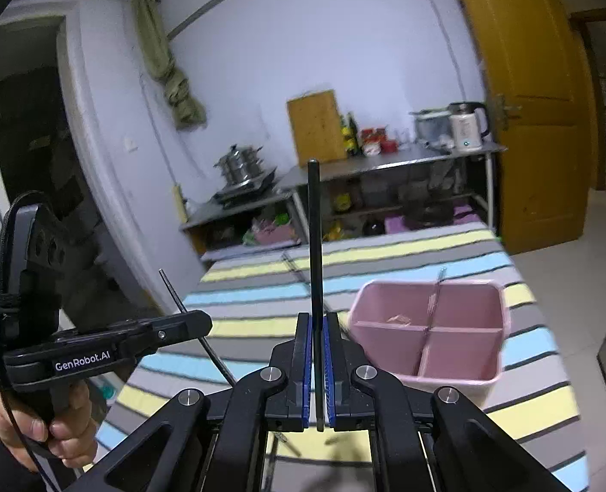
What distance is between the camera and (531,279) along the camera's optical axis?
1.067m

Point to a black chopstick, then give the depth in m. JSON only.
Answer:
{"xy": [314, 241], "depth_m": 0.115}

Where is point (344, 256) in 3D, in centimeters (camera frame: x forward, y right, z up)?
(59.7, 9.4, -2.5)

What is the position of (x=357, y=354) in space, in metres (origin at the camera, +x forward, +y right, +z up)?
(0.089, 0.020, -0.039)

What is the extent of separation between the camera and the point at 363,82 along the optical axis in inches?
52.86

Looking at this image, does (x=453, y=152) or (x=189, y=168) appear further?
(x=189, y=168)

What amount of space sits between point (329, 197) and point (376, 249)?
1.057m

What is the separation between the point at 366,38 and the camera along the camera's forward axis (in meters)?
1.193

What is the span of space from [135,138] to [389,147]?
145.0 centimetres

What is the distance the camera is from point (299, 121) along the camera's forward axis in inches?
59.46

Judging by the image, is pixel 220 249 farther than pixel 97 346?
Yes

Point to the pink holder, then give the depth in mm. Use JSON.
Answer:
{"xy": [428, 336], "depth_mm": 215}

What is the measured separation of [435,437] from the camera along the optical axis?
5.4 centimetres

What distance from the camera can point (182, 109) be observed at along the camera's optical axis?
1.487m

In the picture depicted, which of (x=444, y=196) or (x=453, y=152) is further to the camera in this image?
(x=444, y=196)

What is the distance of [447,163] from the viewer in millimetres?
1339

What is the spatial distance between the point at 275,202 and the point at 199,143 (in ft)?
2.795

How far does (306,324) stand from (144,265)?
4.833ft

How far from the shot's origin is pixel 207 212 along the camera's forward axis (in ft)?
4.962
